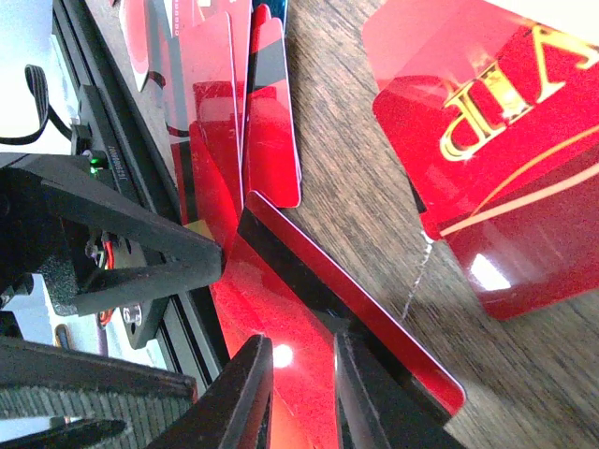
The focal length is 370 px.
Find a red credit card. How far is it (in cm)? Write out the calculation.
Location: (271, 170)
Endpoints: (265, 24), (272, 203)
Apparent span = sqrt((272 - 265)^2 + (203 - 24)^2) = 179 px
Actual span: about 5.3 cm
Depth = focal length * actual span / apparent span = 370 * 5.3 / 179 = 11.0 cm
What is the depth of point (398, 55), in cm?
7.9
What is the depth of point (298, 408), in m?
0.12
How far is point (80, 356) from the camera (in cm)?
8.0
